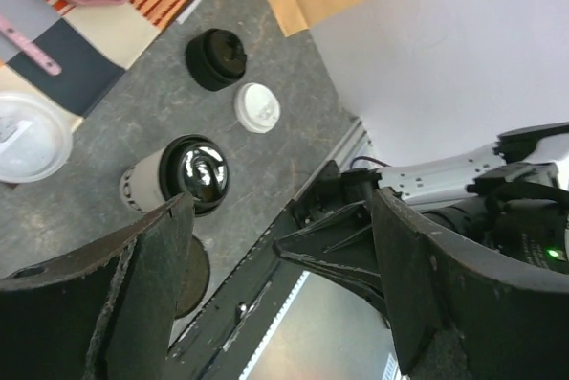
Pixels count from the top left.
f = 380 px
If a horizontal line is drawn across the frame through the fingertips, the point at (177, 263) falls below it.
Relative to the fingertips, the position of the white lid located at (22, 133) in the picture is higher.
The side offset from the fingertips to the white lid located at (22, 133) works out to 261 millimetres left.
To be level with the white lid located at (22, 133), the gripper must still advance 170 millimetres.
